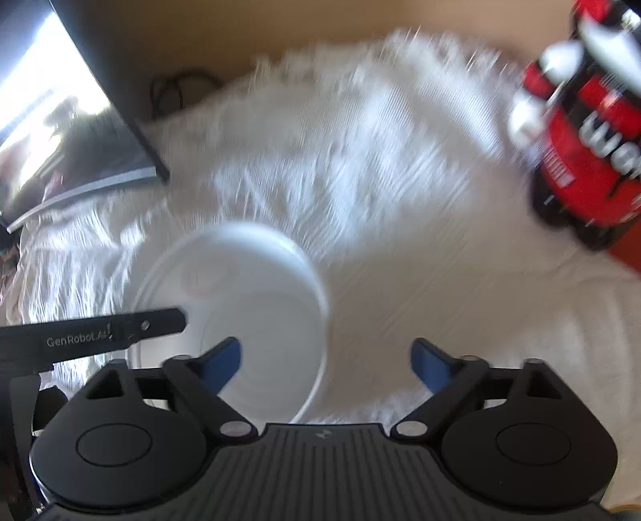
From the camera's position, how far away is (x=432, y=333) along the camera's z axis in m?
0.194

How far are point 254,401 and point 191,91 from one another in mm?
324

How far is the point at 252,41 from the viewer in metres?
0.214

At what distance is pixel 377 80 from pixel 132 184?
0.229 metres

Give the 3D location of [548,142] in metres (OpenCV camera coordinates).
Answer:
(0.148, -0.083, 0.141)

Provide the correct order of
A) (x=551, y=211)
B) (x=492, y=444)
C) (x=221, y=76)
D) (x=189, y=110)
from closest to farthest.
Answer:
(x=492, y=444) < (x=551, y=211) < (x=189, y=110) < (x=221, y=76)

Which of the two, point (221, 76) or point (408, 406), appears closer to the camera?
point (408, 406)

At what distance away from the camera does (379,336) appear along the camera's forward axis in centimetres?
20.4

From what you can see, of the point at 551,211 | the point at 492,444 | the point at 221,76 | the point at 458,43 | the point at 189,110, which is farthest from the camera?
the point at 221,76

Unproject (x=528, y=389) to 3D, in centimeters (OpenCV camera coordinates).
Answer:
(5.8, 3.4, 6.5)

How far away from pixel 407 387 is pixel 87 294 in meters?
0.323

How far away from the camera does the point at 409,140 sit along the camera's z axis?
206 millimetres

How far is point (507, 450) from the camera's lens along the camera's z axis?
0.139 ft

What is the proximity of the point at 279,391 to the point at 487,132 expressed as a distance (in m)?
0.260

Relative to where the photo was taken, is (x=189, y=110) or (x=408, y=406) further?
(x=189, y=110)

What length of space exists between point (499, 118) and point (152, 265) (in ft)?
1.050

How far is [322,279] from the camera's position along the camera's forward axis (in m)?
0.231

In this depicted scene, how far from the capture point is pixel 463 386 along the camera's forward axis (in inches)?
2.77

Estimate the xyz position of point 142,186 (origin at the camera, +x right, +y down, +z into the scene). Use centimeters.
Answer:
(-17.5, -8.0, 24.1)

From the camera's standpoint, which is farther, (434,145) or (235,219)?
(235,219)

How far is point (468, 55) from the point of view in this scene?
16.2cm

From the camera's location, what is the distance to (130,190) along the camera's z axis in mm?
240

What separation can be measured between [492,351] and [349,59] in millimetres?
238
